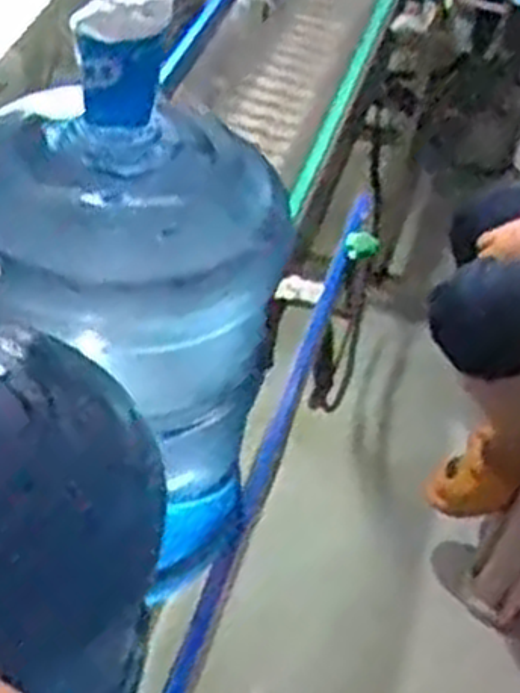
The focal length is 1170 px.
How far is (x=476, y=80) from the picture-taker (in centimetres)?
216.6

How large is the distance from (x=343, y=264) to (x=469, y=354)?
0.43 metres

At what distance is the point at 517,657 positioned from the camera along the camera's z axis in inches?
78.06

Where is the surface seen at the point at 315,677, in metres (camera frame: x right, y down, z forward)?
(0.095, 0.578, 2.089)

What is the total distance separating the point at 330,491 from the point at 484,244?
51.4 centimetres

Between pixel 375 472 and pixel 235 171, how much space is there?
1.17 meters

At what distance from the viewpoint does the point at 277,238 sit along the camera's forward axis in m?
0.93

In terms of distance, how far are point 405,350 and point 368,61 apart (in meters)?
0.58

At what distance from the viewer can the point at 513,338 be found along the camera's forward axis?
163.1 cm

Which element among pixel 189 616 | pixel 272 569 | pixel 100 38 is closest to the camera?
pixel 100 38

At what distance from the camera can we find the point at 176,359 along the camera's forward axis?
0.85 meters

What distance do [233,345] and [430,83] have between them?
1.48 metres

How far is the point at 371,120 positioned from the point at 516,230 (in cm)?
82.1

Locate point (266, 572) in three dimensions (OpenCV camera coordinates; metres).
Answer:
(0.010, 0.392, 2.059)

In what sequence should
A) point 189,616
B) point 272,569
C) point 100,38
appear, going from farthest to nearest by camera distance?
1. point 272,569
2. point 189,616
3. point 100,38

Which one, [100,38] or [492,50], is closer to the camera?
[100,38]

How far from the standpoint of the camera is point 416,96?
2.28 m

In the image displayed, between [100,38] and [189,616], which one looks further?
[189,616]

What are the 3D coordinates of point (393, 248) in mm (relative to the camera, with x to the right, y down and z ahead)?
(283, -209, 2519)

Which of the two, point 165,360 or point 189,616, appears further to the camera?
point 189,616

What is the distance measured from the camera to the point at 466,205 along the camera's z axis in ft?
7.93

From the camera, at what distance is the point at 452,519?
201.5cm

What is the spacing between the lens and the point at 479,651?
2013 mm
